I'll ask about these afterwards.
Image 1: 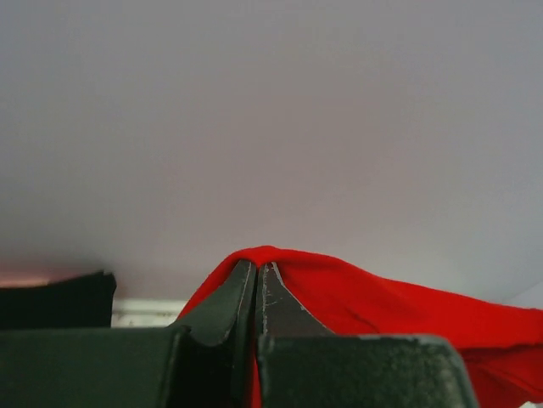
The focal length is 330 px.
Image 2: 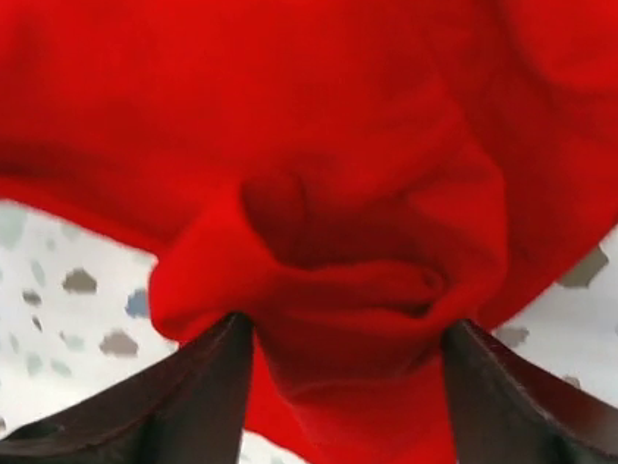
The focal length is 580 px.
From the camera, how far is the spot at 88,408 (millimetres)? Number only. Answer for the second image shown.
87
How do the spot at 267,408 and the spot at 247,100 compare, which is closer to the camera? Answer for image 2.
spot at 247,100
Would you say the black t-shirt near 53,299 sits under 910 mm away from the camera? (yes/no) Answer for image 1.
Yes
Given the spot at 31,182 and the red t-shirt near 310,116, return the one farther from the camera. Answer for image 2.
spot at 31,182
